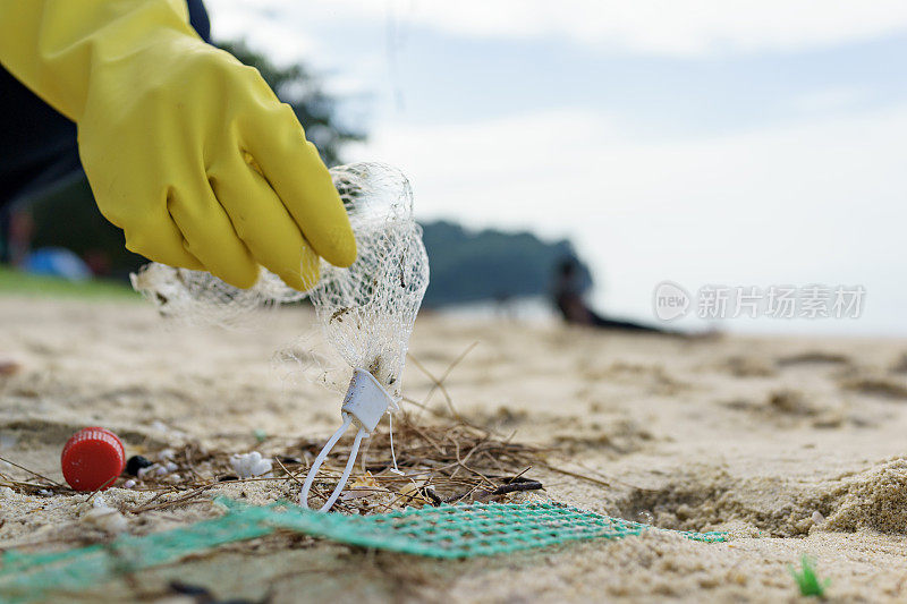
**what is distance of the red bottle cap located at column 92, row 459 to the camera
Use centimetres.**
46.2 centimetres

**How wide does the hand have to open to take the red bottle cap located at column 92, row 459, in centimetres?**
2.9 centimetres

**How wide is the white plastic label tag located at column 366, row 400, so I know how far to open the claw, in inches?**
0.8 inches

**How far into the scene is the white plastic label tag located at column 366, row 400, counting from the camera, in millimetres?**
435 millimetres

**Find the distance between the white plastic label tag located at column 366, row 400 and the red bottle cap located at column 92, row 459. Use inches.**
5.5 inches

